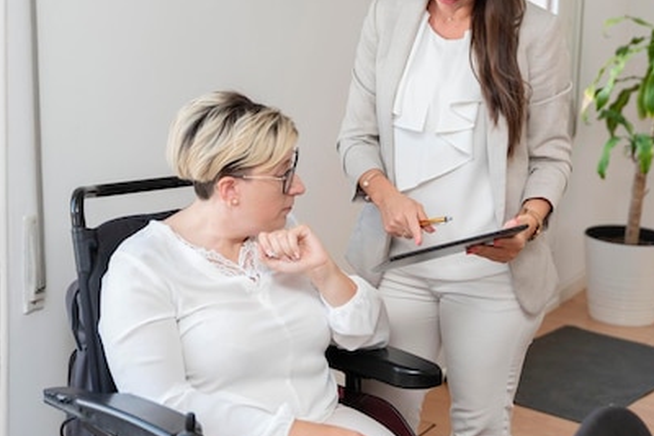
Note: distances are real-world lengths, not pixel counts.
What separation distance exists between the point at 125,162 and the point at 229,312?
576 millimetres

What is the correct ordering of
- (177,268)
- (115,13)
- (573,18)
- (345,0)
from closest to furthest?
(177,268)
(115,13)
(345,0)
(573,18)

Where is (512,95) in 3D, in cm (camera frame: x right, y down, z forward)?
(36, -24, 215)

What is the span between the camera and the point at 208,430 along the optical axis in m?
1.84

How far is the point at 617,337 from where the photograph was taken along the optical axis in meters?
4.60

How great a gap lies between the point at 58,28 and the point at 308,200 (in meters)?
1.01

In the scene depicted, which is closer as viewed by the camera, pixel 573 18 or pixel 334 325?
pixel 334 325

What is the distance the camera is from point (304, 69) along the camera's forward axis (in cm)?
293

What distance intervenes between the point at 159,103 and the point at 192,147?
53cm

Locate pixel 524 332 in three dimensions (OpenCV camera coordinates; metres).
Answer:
(0.39, 0.23, 2.24)

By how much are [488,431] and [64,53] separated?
3.69 ft

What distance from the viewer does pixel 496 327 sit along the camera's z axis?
7.24 ft

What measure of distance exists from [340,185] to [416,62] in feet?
3.15

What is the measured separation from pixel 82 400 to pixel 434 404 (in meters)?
2.21

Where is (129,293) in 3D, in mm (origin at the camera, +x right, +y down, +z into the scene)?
(-319, 122, 1841)

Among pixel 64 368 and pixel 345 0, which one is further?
pixel 345 0

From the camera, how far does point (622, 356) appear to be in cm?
435

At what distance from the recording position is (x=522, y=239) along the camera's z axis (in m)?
2.11

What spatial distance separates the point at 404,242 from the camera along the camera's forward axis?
7.39 feet

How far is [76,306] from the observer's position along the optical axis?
2.00 m

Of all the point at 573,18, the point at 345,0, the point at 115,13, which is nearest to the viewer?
the point at 115,13

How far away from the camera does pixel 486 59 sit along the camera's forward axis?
215 centimetres

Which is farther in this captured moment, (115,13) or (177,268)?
(115,13)
